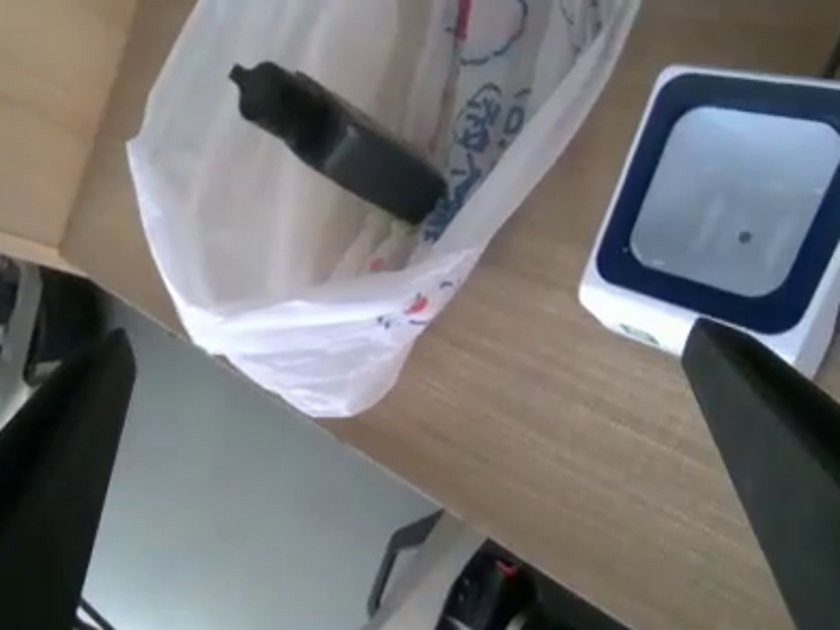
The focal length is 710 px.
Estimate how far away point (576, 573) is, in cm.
34.7
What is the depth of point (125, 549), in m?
1.780
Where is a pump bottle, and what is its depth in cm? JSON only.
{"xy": [351, 140], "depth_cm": 36.9}
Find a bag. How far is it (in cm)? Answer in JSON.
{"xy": [306, 323], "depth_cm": 34.8}
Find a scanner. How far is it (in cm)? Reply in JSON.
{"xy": [748, 205], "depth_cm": 27.5}
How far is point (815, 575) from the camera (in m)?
0.085
